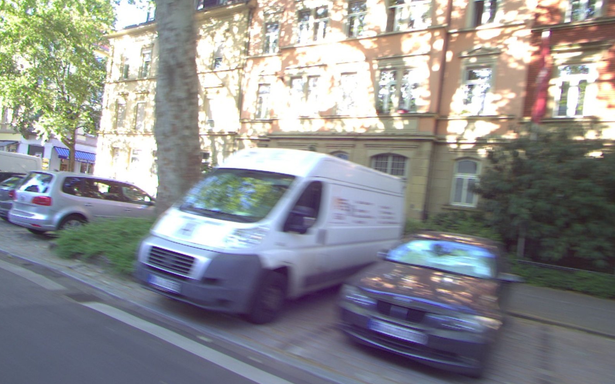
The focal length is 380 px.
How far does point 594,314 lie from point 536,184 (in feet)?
12.1

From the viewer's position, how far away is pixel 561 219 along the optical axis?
10446 mm

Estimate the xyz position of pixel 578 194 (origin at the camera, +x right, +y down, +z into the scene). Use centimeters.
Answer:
(733, 7, 1021)

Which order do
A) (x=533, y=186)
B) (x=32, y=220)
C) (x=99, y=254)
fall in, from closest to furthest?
(x=99, y=254) < (x=32, y=220) < (x=533, y=186)

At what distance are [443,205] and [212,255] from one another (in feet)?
43.2

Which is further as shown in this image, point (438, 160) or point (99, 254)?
point (438, 160)

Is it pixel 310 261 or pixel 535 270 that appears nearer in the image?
pixel 310 261

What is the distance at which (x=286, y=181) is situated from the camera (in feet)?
18.3

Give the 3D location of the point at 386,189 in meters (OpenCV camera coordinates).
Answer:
(1.71, -0.06, 8.17)

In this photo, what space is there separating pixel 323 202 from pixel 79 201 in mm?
6693

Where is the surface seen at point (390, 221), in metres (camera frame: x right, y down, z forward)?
(1.82, 0.62, 8.29)

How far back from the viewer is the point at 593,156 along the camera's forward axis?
10464mm

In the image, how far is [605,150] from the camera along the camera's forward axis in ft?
37.2

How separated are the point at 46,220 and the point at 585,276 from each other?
537 inches

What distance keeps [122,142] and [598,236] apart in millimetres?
28722

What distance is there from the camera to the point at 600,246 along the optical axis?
33.5 feet

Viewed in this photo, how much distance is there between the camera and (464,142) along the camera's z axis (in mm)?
15531

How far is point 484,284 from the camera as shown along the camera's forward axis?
181 inches

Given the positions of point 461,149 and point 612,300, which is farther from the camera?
point 461,149

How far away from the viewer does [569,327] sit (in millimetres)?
6642

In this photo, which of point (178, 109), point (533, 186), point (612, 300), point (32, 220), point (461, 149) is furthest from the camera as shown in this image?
point (461, 149)

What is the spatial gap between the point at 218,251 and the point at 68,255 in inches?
171

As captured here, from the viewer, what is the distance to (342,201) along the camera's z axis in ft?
21.0
